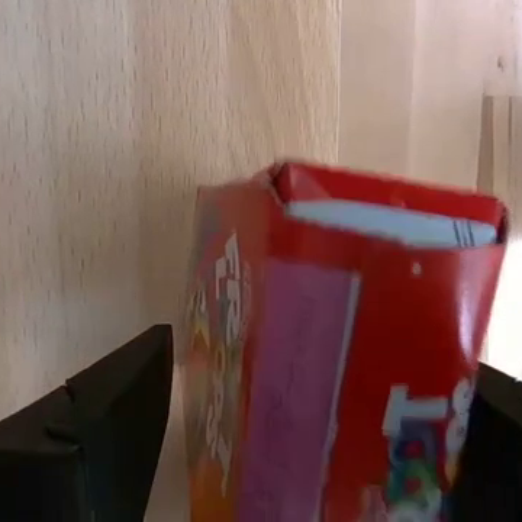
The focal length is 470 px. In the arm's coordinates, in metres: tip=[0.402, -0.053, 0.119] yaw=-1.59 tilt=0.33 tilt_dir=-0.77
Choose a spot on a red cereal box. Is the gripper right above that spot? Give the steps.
Red cereal box: pixel (345, 334)
Going straight down, the gripper lands at: (281, 343)
Offset right in the image ≈ -0.006 m (measured in the arm's xy plane; from this camera angle, the point appears right of the landing spot)
Offset up in the image ≈ 0.015 m
Image right, in the arm's axes = (cos(yaw), sin(yaw)) = (cos(-1.59), sin(-1.59)) = (-0.019, -1.000)
Image up, in the arm's axes = (-sin(yaw), cos(yaw)) = (1.000, -0.019)
Move = offset right × image right + offset up × image up = -0.006 × (-0.019, -1.000) + 0.015 × (1.000, -0.019) = (0.015, 0.006) m
Goal = tip + move = (0.402, -0.053) + (0.015, 0.006) = (0.417, -0.047) m
Length of the move = √(0.015² + 0.006²) = 0.016 m
Lined up (within 0.02 m)? 0.016 < 0.02, so yes
